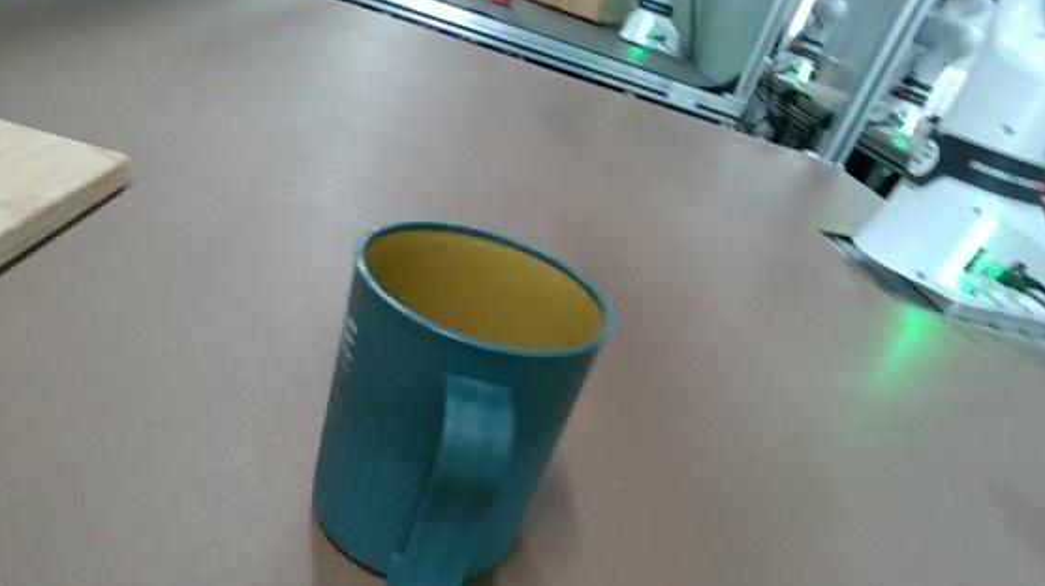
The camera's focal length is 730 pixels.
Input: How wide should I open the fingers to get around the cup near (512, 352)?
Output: 6.9 cm
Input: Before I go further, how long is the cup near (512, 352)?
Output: 11.7 cm
